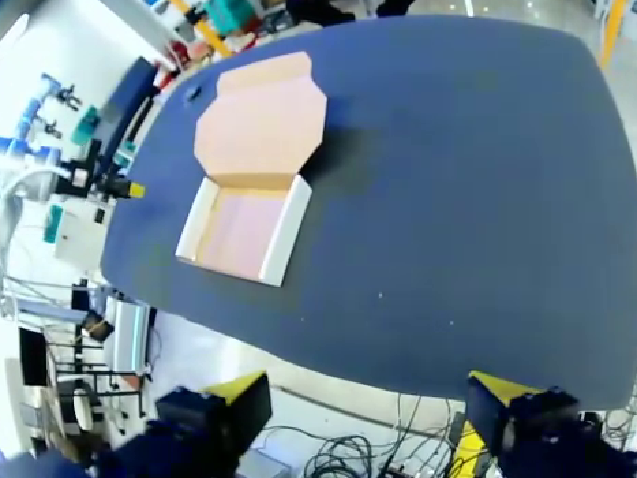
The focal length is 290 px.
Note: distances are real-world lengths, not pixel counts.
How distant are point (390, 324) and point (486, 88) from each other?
1.232ft

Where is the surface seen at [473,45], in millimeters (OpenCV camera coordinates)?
(260, -365, 376)

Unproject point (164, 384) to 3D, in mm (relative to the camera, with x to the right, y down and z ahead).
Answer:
(-1036, 881, 1474)

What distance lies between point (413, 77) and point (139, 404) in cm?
234.5

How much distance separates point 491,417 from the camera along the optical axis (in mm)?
66

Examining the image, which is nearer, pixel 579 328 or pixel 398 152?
pixel 579 328

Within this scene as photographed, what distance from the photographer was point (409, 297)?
297 mm

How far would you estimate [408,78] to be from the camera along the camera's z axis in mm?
402

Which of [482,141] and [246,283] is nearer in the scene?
[482,141]

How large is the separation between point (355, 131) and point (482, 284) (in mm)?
278

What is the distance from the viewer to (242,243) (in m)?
0.42

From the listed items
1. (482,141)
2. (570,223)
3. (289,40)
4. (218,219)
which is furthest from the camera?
(289,40)

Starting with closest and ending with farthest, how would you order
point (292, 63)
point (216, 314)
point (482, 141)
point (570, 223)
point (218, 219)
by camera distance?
point (570, 223) < point (482, 141) < point (292, 63) < point (216, 314) < point (218, 219)

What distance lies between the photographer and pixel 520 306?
24.1cm

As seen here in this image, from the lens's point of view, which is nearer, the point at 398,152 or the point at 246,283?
the point at 398,152

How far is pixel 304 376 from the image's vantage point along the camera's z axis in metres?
1.08

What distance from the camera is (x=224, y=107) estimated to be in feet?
1.38

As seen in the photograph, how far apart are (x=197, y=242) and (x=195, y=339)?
1212 millimetres

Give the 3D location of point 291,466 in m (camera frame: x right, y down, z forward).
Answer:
(-0.153, 0.902, 0.885)

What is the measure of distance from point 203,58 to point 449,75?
3079 mm

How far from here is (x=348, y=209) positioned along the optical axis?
36.5cm

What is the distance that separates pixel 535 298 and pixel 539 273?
28mm

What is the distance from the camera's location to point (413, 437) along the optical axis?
763mm
